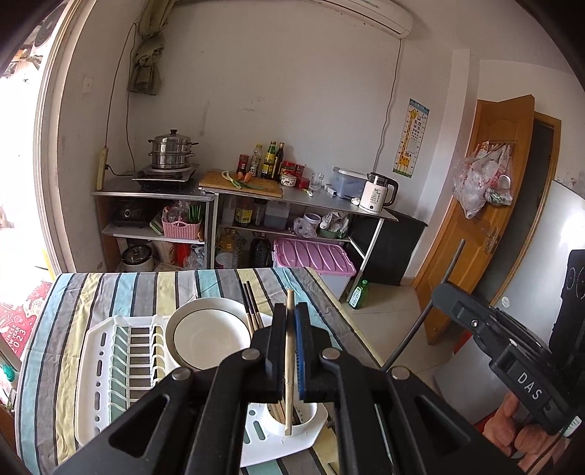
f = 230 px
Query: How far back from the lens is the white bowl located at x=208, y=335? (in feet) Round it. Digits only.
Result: 1
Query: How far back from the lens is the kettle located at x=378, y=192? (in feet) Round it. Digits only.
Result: 4
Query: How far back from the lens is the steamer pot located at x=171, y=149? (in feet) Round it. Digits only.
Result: 3
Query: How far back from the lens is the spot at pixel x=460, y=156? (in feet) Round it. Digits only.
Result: 5
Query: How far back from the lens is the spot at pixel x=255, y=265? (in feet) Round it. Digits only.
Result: 5
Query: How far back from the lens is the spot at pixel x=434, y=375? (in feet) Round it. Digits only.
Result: 4
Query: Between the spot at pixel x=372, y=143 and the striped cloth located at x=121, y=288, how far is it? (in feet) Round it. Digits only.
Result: 6
